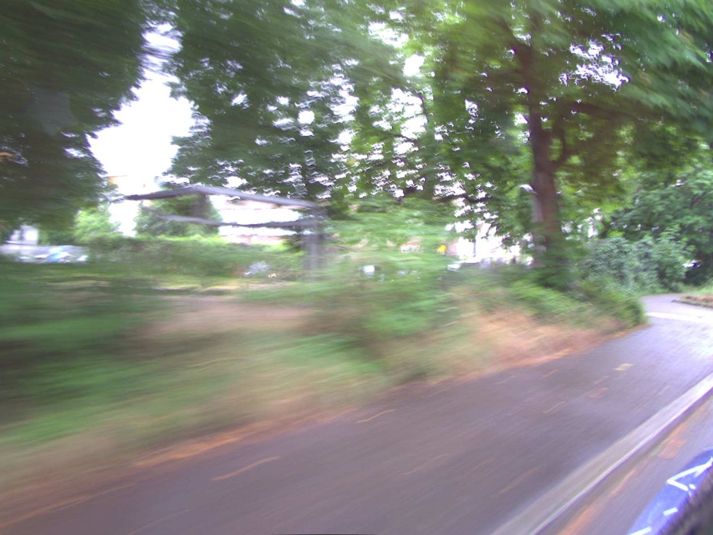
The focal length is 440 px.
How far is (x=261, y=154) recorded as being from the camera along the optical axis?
14.4 ft

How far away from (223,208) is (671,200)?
4350 cm

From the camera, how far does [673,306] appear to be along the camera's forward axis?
16.6 m

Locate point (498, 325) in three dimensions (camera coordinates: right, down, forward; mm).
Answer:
(2446, 957, 7862)

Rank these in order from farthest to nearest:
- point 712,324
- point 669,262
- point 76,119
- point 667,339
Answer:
1. point 669,262
2. point 712,324
3. point 667,339
4. point 76,119

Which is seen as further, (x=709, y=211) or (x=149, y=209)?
(x=709, y=211)

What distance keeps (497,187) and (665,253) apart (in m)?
8.87

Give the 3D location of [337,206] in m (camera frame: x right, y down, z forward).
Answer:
(-1.03, -3.07, 22.97)

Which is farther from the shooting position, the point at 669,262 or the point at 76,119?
the point at 669,262

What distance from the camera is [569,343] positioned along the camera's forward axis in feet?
27.3

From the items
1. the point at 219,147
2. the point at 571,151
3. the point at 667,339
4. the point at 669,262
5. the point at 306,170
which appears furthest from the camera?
the point at 669,262

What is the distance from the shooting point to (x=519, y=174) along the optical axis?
2157 centimetres

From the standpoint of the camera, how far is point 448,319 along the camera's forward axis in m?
6.72

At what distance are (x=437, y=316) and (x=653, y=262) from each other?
19.8m

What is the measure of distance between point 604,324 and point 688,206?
19368 millimetres

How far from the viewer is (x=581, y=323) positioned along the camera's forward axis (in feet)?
29.2

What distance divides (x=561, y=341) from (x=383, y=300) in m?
3.99

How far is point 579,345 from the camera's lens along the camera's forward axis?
8.23 meters

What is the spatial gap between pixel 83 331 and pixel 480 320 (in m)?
5.35

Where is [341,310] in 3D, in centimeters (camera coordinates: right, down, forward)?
(-23, 59, 643)

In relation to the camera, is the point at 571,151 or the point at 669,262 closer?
the point at 571,151

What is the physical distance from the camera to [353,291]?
5.48m

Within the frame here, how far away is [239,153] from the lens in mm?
4633
